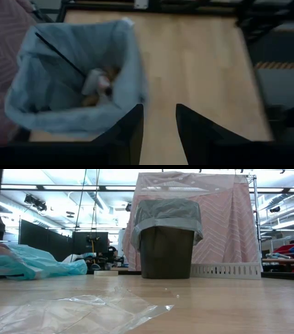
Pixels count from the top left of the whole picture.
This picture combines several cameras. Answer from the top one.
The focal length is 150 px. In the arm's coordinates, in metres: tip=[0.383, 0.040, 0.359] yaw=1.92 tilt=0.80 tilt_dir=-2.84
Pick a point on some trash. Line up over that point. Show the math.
Trash: pixel (99, 87)
Where the gripper would land: (147, 143)
Error right in the picture ≈ -0.118 m
Error up in the picture ≈ 0.117 m
Picture right, in the arm's axes = (cos(yaw), sin(yaw)) = (cos(1.92), sin(1.92)) = (-0.342, 0.940)
Picture up, in the arm's axes = (-sin(yaw), cos(yaw)) = (-0.940, -0.342)
Move = error right × picture right + error up × picture up = -0.118 × (-0.342, 0.940) + 0.117 × (-0.940, -0.342) = (-0.070, -0.151) m
New position = tip + move = (0.383, 0.040) + (-0.070, -0.151) = (0.313, -0.111) m
Length of the move = √((-0.070)² + (-0.151)²) = 0.166 m
Already lined up (within 0.02 m)? 0.166 ≥ 0.02, so no
